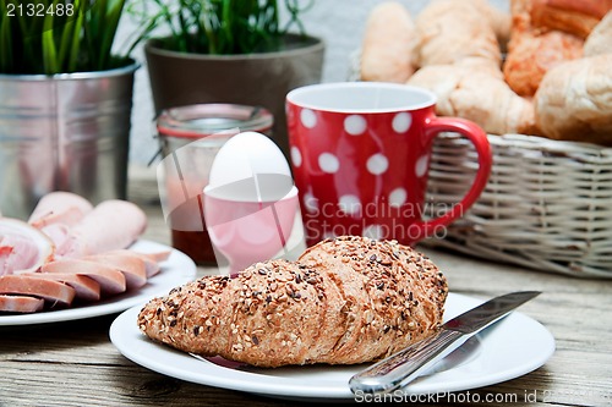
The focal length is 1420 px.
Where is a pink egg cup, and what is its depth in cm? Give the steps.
Position in the image: (249, 227)
Endpoints: (208, 231), (293, 223)
Span in pixels = √((293 - 208)² + (231 - 223)²) = 85 px
Actual span ≈ 4.9 cm
Distance from the camera = focal length × actual span / span in pixels = 1420 × 4.9 / 85 = 81.9 cm
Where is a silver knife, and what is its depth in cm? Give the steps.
Position in the image: (435, 345)
Endpoints: (354, 391), (537, 291)
Span in pixels = √((537 - 354)² + (391 - 291)²) = 209 px
Actual span ≈ 9.8 cm
Distance from the camera = focal length × actual span / span in pixels = 1420 × 9.8 / 209 = 66.6 cm
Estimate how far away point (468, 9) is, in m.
0.978
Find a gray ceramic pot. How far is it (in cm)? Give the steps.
Position in the image: (235, 77)
Endpoints: (149, 78), (320, 76)
Span in pixels = √((320 - 149)² + (78 - 76)²) = 171 px
Actual span ≈ 11.8 cm
Distance from the camera = focal length × actual span / span in pixels = 1420 × 11.8 / 171 = 98.0 cm
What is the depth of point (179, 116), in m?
0.906
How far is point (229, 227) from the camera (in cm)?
81.2
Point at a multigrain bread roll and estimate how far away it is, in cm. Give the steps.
Position in the image: (307, 306)
Endpoints: (138, 325), (447, 291)
Span in pixels = √((447 - 138)² + (325 - 291)²) = 311 px
Actual span ≈ 14.8 cm
Distance from the camera = focal length × actual span / span in pixels = 1420 × 14.8 / 311 = 67.6 cm
